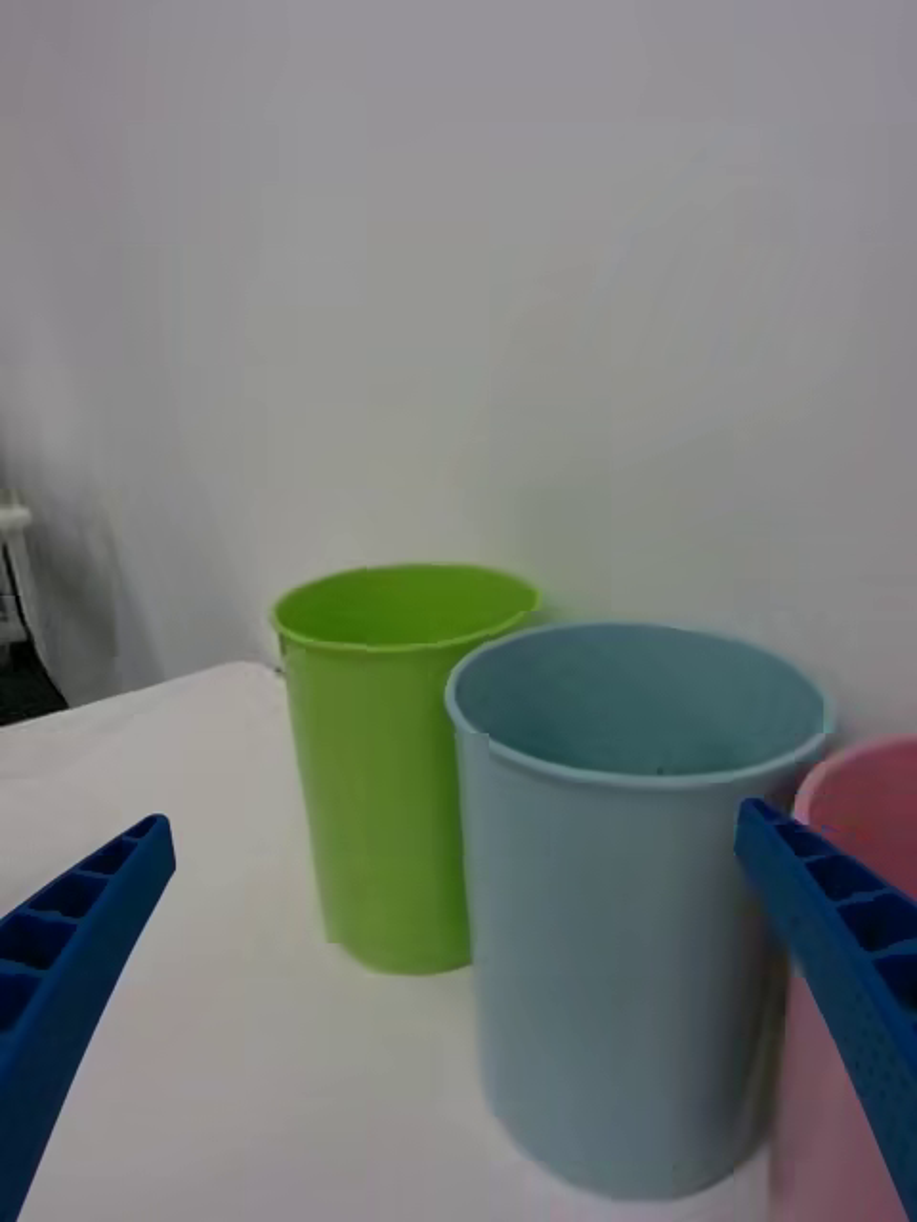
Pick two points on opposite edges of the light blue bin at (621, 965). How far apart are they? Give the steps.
Physical span ≈ 26.7 cm
Edge pixels: (558, 1173), (653, 626)
Span in the image = √((653 - 558)² + (1173 - 626)²) = 555 px
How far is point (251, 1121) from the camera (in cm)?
37.8
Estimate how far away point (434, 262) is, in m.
0.52
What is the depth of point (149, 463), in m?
1.18
